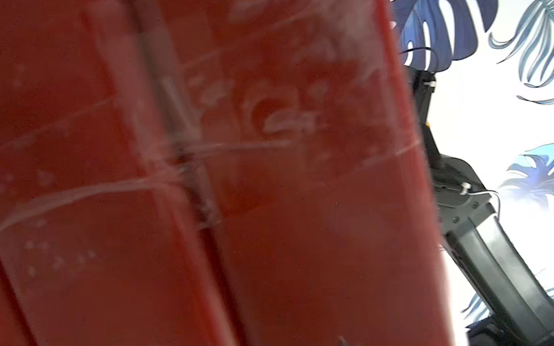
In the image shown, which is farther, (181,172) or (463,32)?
(463,32)

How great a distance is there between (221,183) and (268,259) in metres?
0.03

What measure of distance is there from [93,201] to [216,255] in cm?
4.4

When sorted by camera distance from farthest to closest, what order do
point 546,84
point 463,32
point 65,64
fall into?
point 546,84 → point 463,32 → point 65,64

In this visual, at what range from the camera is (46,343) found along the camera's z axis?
0.11 metres

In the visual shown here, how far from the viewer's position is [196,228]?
0.11m

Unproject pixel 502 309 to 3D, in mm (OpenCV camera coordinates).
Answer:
(228, 131, 345)

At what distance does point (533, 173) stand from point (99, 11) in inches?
31.51

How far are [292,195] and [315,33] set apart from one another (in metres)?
0.05

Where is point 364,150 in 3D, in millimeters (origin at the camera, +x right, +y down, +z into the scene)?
(28, -7, 107)

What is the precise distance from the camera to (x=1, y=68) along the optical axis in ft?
0.30

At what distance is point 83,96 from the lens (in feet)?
0.32

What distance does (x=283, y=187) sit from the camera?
4.23 inches

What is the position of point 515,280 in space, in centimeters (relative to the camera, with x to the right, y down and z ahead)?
(23.6, 10.1, 33.9)

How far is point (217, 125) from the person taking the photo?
0.10 metres

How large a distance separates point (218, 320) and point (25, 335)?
2.82 inches

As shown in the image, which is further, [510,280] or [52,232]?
[510,280]

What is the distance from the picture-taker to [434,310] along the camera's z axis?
115 millimetres

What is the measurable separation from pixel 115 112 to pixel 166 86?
1.7 centimetres

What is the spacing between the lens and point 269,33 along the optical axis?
0.10 metres

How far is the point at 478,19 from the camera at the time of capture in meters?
0.57

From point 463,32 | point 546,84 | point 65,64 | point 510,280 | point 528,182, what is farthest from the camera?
point 528,182
